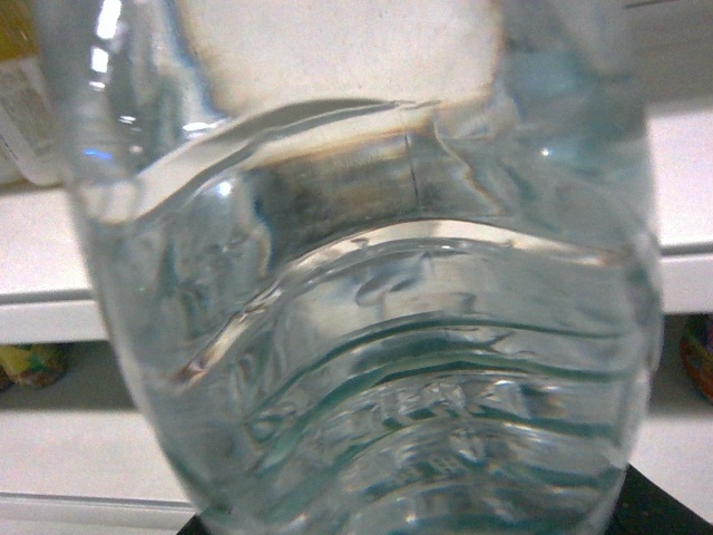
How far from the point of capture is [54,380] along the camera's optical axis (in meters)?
0.62

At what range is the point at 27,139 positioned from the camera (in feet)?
1.15

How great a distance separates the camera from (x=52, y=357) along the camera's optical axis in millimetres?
612

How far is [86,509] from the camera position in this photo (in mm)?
470

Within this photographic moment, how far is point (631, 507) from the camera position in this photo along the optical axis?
0.06m

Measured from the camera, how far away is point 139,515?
455mm

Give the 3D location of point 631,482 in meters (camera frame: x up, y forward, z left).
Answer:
(-0.031, 0.065, -0.039)

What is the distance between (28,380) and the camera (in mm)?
595

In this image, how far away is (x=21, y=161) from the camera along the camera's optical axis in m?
0.36

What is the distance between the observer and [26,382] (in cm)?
59.8
